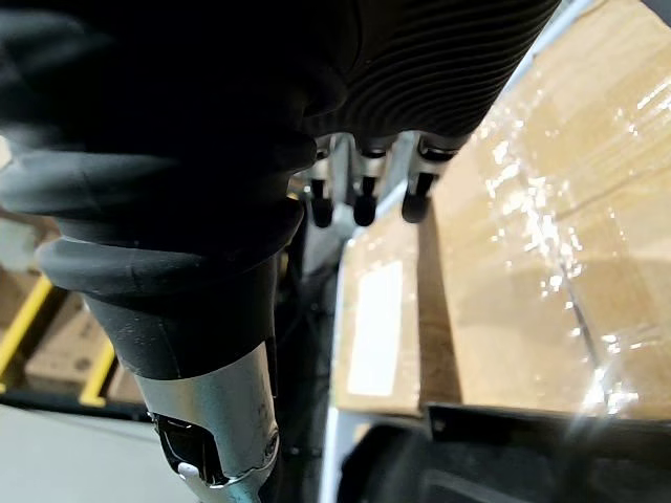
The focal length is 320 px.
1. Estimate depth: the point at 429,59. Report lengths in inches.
2.8 in
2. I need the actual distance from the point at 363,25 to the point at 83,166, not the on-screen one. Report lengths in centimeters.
5.5 cm
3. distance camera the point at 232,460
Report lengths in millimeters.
87 mm
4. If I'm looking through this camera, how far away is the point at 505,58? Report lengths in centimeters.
7.5 cm
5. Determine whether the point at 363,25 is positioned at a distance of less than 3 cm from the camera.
No
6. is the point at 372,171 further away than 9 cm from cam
Yes
